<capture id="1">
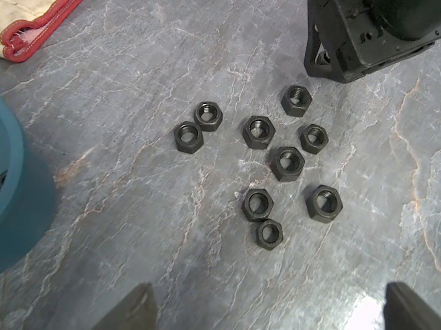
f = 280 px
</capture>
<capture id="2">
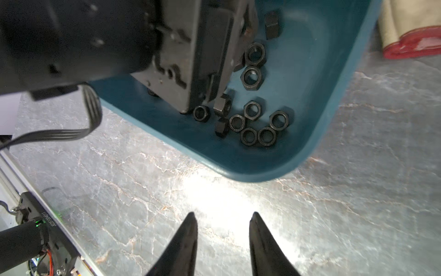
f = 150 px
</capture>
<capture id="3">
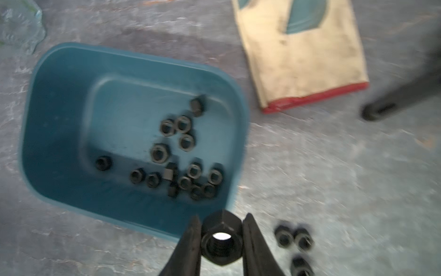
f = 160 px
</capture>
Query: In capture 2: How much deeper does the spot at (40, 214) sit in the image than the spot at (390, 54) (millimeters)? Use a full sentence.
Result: The depth of the spot at (40, 214) exceeds that of the spot at (390, 54) by 182 mm.
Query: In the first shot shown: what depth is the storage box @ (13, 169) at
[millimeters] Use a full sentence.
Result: The scene depth at the storage box @ (13, 169) is 151 mm.
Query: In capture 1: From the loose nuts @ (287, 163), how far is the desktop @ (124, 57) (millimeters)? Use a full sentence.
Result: The loose nuts @ (287, 163) and the desktop @ (124, 57) sit about 169 mm from each other.
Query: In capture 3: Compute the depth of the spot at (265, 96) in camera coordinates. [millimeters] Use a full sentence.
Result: From the lens, the spot at (265, 96) is about 193 mm away.
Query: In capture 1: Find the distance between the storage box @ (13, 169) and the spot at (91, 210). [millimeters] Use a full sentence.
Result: Measured point to point, the storage box @ (13, 169) and the spot at (91, 210) are 67 mm apart.
